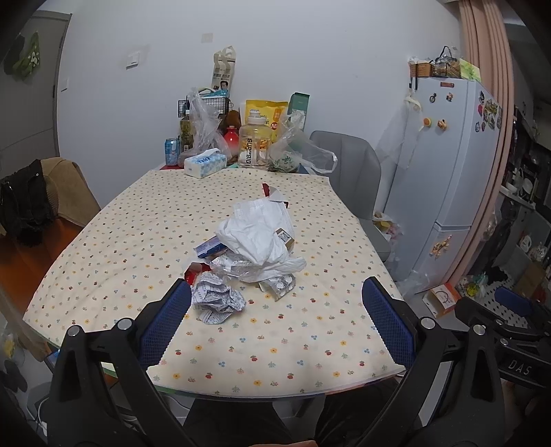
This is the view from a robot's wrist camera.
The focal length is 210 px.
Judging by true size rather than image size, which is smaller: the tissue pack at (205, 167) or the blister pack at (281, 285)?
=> the blister pack
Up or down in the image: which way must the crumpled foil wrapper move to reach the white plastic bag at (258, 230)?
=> up
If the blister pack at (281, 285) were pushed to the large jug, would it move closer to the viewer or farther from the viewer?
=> farther
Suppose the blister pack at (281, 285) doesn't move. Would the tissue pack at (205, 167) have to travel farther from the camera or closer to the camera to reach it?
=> closer
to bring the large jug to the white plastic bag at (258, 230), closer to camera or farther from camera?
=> closer
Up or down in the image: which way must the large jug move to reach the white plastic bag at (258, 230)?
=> down
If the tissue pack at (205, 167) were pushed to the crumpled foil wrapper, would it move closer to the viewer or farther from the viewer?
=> closer
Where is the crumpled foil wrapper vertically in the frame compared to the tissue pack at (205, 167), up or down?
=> down
